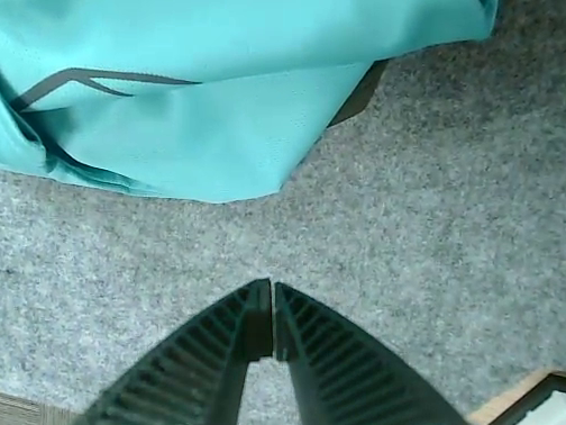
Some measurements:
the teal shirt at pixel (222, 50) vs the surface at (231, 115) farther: The surface at (231, 115)
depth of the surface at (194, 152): 202 mm
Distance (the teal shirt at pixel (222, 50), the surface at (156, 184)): 82 mm
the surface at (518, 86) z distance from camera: 204 mm
